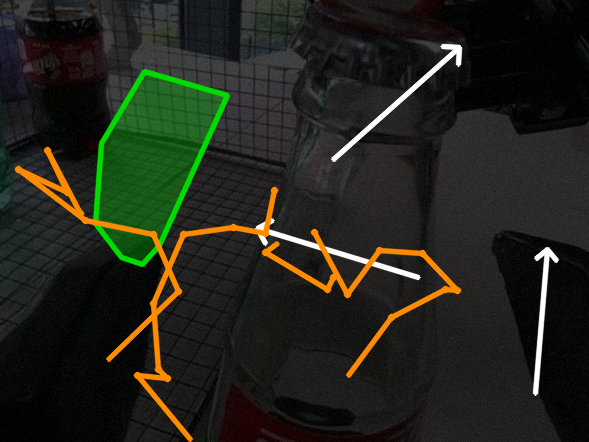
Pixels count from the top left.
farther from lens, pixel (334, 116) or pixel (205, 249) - Pixel (205, 249)
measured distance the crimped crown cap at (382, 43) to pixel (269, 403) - 7.5 centimeters
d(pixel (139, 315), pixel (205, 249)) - 22.6 centimeters
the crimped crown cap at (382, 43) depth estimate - 7.8 centimeters
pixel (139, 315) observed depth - 8.5 centimeters
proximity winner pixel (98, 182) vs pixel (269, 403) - Pixel (269, 403)
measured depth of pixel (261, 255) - 10.6 centimeters
